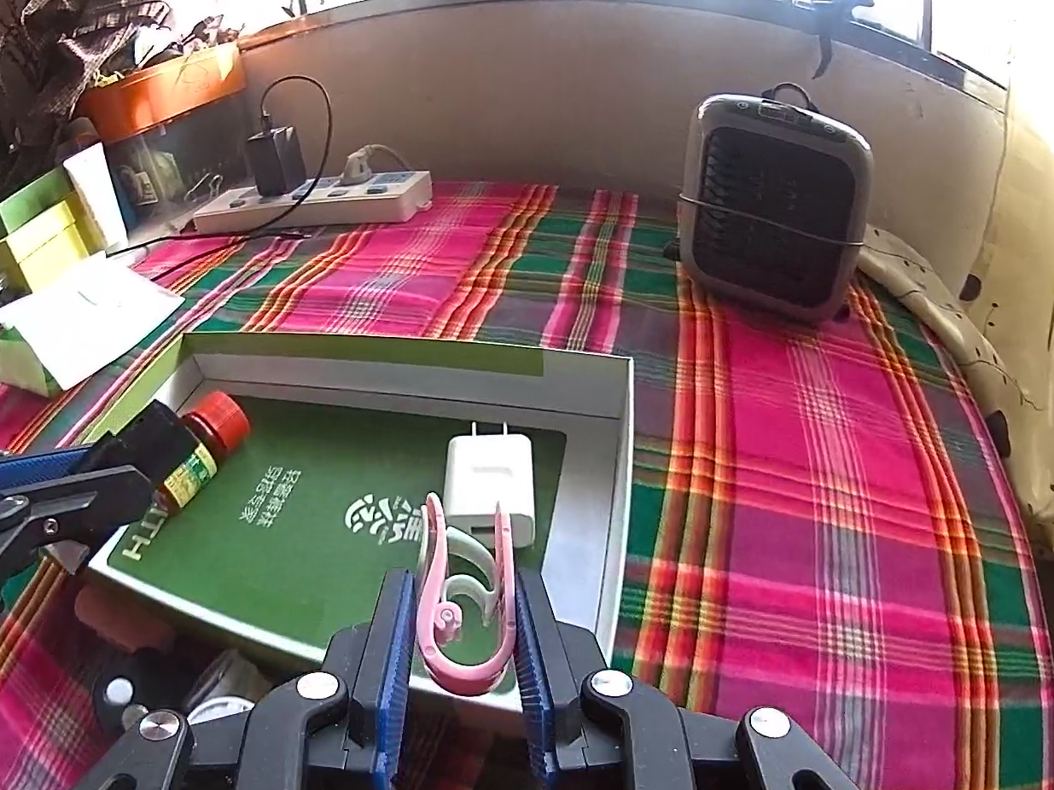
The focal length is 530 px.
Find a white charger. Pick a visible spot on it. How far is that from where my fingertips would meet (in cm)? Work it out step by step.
Where the fingertips would meet: pixel (460, 597), depth ≈ 12.9 cm
White charger: pixel (486, 467), depth ≈ 19.4 cm
Ahead = object depth - fingertip depth = 19.4 - 12.9 = 6.5 cm
Right of the fingertips ≈ 1.0 cm
Down from the fingertips ≈ -3.1 cm
Straight-line distance = sqrt(ahead^2 + right^2 + down^2) = sqrt(6.5^2 + 1.0^2 + (-3.1)^2) = 7.3 cm
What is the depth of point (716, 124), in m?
0.233
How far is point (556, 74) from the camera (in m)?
0.419
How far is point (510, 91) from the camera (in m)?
0.452
